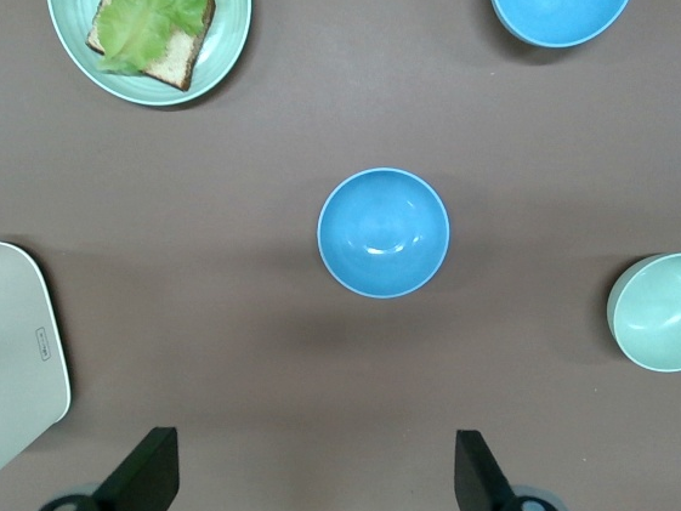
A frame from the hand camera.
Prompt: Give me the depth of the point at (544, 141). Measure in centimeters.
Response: 50.5 cm

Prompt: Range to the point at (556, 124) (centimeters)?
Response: 50.1 cm

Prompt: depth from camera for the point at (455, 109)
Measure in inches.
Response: 19.7 in

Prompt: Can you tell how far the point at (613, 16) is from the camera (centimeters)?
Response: 42.8 cm

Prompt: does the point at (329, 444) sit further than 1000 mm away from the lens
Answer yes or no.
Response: no

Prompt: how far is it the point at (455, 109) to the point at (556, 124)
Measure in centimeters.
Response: 11.0 cm

